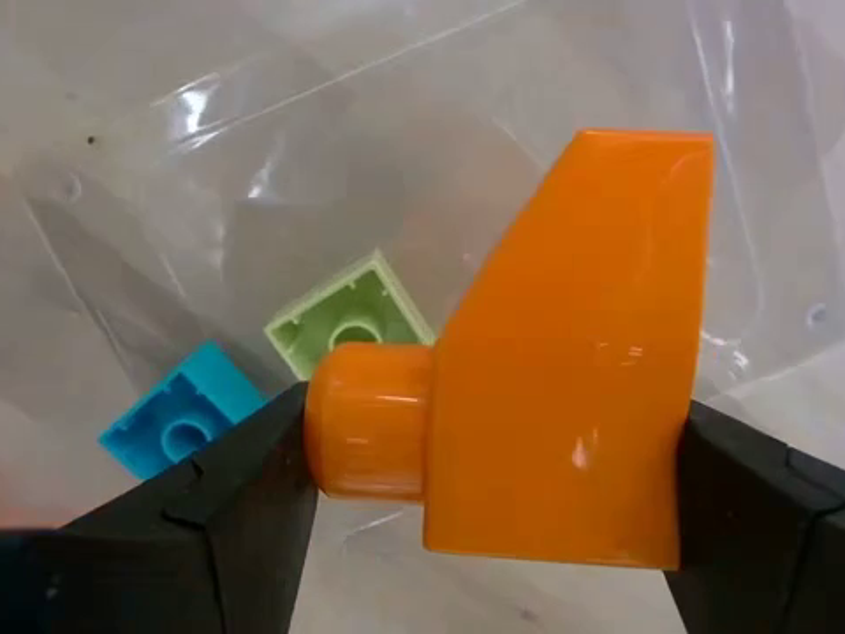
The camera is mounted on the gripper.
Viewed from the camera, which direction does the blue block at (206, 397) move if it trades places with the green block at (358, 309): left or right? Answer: Right.
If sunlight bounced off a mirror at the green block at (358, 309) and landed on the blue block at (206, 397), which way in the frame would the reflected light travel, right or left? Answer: Left.
